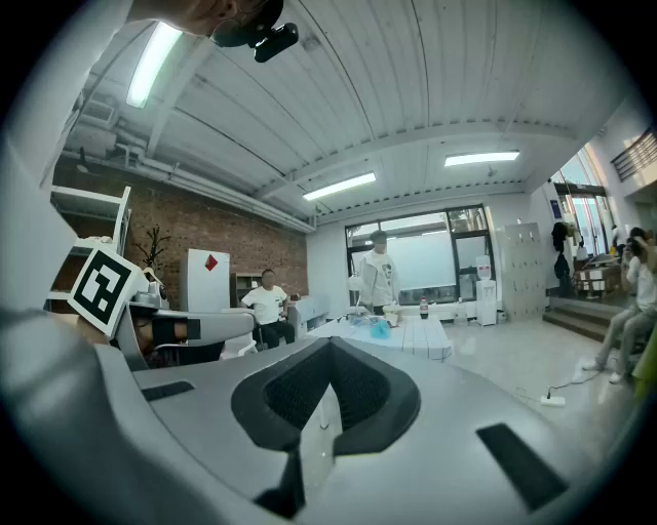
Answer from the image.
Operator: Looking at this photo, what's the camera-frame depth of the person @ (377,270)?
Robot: 172.3cm
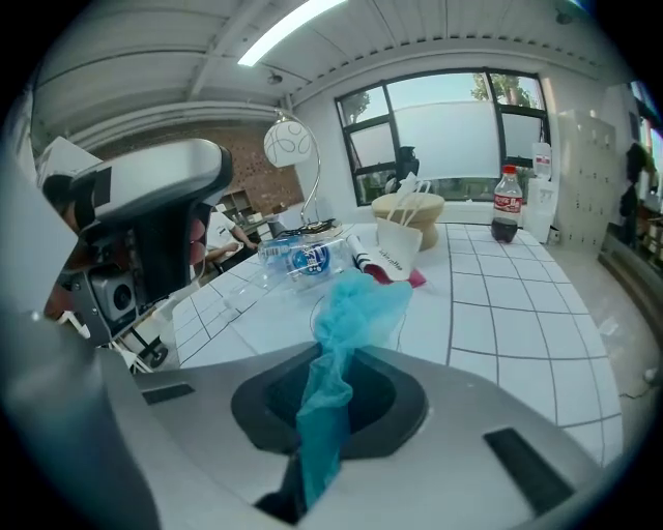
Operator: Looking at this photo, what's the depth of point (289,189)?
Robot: 288.1cm
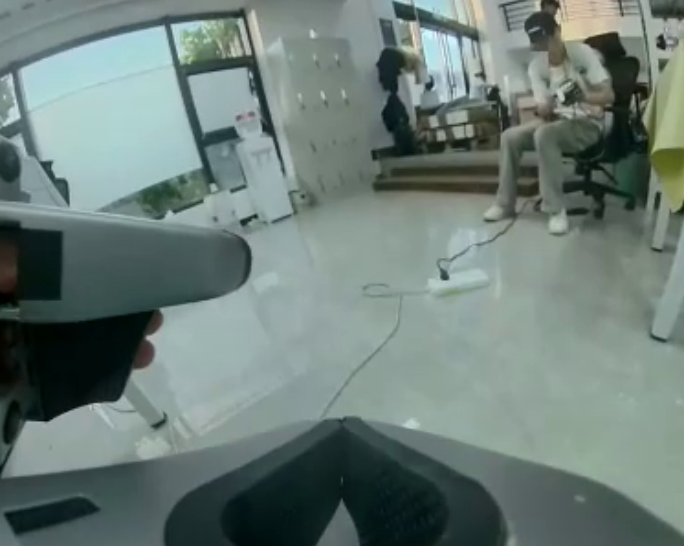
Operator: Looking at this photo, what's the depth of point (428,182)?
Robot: 257.5cm
